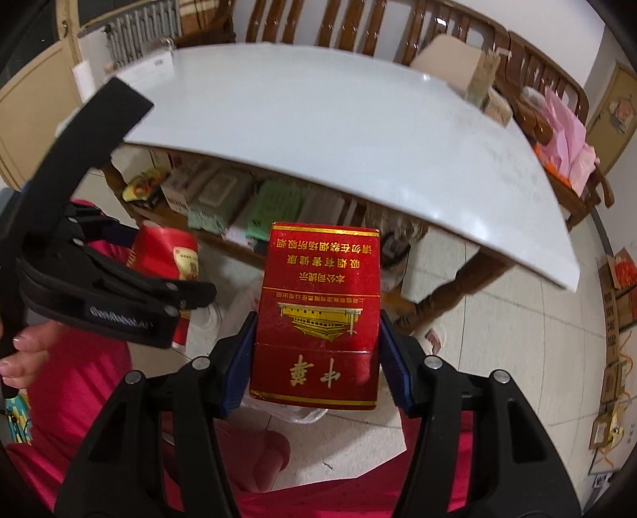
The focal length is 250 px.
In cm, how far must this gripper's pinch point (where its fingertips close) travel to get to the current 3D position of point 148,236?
13.6

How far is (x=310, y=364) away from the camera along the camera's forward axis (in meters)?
0.09

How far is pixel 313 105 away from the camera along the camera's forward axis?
0.26 meters

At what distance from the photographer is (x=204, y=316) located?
0.58m

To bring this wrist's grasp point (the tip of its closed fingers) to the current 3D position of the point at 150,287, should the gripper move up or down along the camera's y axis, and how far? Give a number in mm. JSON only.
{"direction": "up", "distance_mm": 21}

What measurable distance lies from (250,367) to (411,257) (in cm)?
77.1

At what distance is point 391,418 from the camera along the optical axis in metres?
0.53

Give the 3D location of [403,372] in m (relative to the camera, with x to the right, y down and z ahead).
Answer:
(0.028, 0.038, 0.071)

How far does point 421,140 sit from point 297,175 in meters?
0.15

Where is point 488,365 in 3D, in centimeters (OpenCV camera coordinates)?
(56.0, 36.1, 60.5)

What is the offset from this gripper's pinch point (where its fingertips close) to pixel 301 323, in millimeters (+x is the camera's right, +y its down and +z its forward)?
(-9, -8, -28)

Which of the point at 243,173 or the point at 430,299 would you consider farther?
the point at 243,173

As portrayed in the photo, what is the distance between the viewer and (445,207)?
19.2 centimetres

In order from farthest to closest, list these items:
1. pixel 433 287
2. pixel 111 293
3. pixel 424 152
pixel 433 287 → pixel 424 152 → pixel 111 293

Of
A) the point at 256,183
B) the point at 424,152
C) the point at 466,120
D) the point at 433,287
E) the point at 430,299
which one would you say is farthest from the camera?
the point at 433,287

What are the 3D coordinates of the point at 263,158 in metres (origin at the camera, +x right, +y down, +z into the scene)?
(-0.051, -0.088, 0.207)

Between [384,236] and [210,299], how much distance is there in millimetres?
395

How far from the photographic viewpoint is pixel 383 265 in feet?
1.60

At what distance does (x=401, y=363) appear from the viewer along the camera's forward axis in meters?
0.07

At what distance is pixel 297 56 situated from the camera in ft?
1.25

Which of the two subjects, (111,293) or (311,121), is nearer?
(111,293)

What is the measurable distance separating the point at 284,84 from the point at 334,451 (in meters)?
0.78

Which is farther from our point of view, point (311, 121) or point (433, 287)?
point (433, 287)

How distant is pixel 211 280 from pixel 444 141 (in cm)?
68.2

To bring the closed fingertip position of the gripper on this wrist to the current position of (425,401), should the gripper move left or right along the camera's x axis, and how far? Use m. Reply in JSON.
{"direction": "right", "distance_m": 0.031}

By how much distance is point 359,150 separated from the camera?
21.7cm

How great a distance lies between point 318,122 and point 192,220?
424 mm
